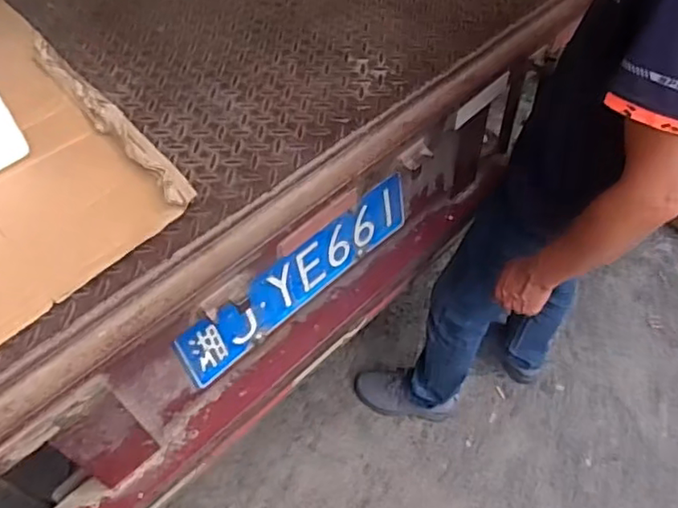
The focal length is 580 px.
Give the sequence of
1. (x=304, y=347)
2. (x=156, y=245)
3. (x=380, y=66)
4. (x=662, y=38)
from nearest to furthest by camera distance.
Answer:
(x=662, y=38) < (x=156, y=245) < (x=380, y=66) < (x=304, y=347)

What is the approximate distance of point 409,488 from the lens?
4.830ft

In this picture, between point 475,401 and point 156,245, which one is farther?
point 475,401

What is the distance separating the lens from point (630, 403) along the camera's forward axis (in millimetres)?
1546

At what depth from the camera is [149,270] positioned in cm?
72.8

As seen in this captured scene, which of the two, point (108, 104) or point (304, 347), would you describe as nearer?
point (108, 104)

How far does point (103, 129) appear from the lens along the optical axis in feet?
2.672

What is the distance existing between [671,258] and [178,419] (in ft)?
4.984

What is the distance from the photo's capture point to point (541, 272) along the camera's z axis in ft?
2.708

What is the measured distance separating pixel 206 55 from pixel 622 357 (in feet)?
4.396

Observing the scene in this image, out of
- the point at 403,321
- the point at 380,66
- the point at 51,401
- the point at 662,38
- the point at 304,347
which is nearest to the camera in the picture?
the point at 662,38

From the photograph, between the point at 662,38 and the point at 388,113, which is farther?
the point at 388,113

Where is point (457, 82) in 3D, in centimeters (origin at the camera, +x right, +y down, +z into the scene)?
(19.2, -27.9, 90.4)

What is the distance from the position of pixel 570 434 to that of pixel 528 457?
131 millimetres

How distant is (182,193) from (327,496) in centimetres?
98.1

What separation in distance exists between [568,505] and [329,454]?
57.4cm

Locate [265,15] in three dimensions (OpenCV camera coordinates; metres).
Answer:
(-0.128, -0.419, 0.986)

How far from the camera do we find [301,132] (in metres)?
0.840

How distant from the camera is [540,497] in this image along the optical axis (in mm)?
1439

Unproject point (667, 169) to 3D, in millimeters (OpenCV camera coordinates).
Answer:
(358, -92, 606)

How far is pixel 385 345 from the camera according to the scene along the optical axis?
1.659 meters

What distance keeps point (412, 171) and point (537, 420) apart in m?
0.943

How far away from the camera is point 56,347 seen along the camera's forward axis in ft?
2.235
